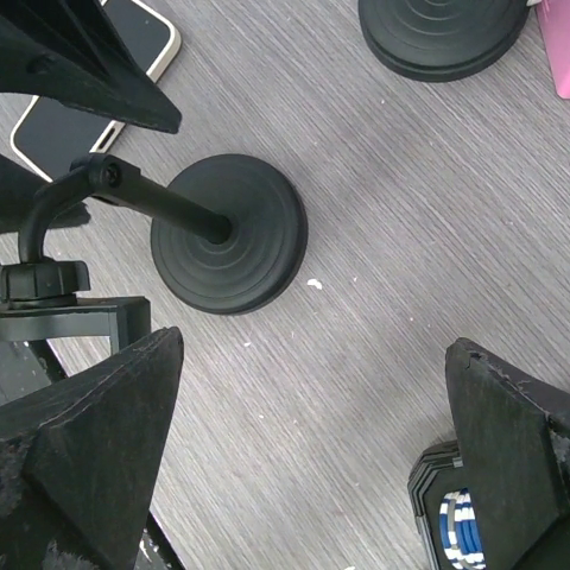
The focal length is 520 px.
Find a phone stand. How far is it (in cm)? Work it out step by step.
Position in the image: (435, 40)
Edge pixels: (366, 40), (514, 40)
Apparent size = 514 - 366 = 148 px
Real size ≈ 9.5 cm
Depth = focal length × real size / apparent size = 520 × 9.5 / 148 = 33.4 cm
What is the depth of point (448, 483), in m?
0.270
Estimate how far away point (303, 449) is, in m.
0.340
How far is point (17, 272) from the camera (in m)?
0.186
